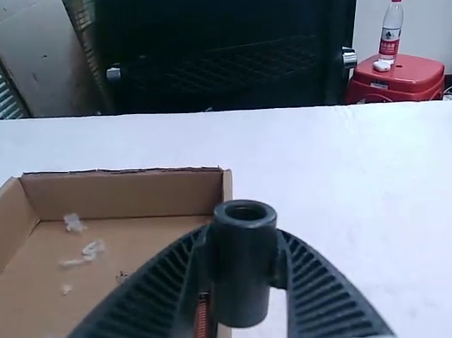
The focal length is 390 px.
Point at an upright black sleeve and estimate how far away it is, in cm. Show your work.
Location: (245, 271)
Edges: (235, 327), (248, 200)
Size in pixels = √((248 - 235)² + (327 - 200)²) = 128 px
Real size ≈ 4.2 cm
Distance = focal length · real size / size in pixels = 390 · 4.2 / 128 = 12.8 cm
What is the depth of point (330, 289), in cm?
9.9
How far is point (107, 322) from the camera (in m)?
0.09
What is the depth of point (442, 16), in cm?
190.6
